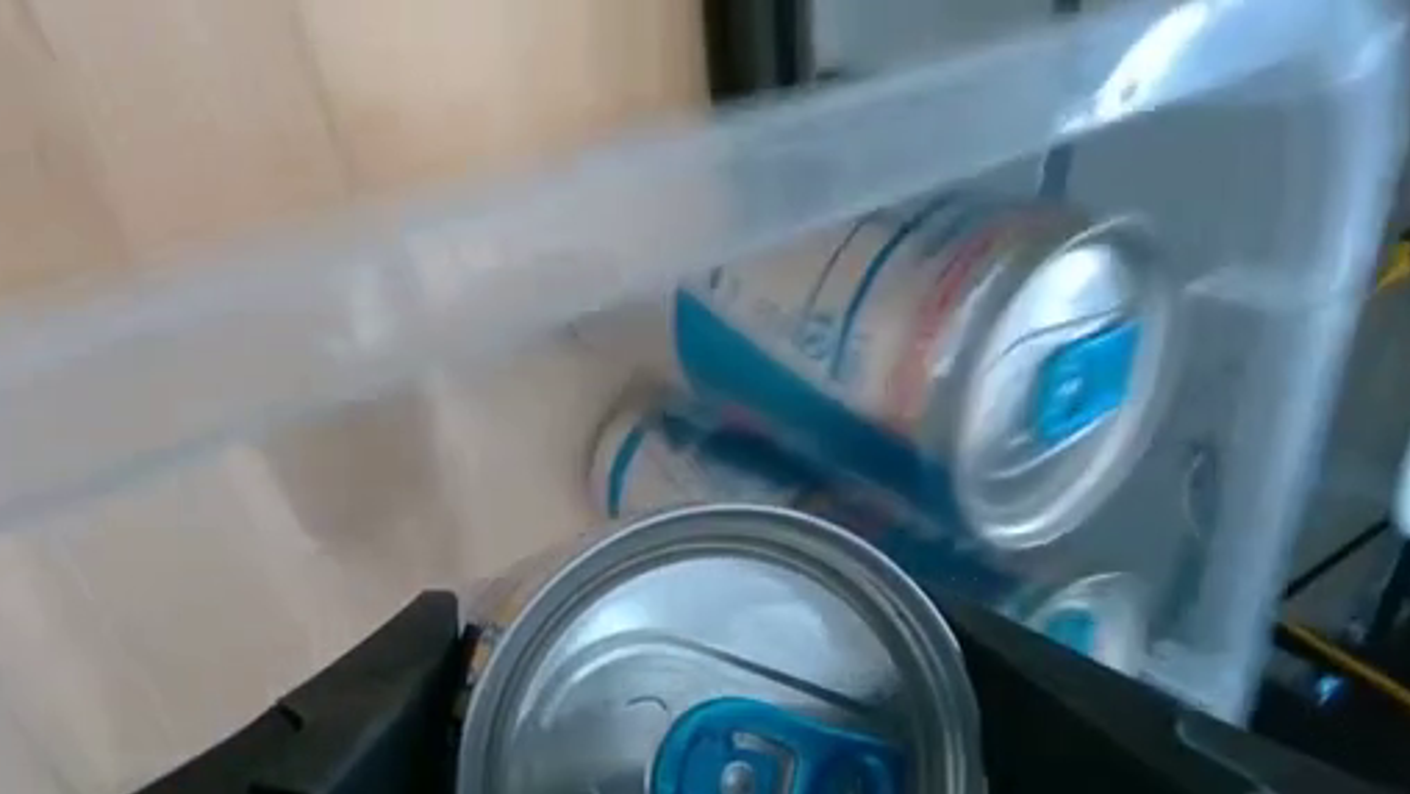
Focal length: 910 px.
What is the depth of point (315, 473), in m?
0.225
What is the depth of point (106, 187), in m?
0.182
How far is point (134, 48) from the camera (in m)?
0.176
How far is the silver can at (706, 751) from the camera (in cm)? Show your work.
True size ≈ 5.0 cm
Opposite edges: (458, 755), (974, 748)
Size in the image = √((974 − 458)² + (755 − 748)²) = 516 px
Distance from the camera = focal length × true size ÷ size in the image = 910 × 5.0 ÷ 516 = 8.8 cm
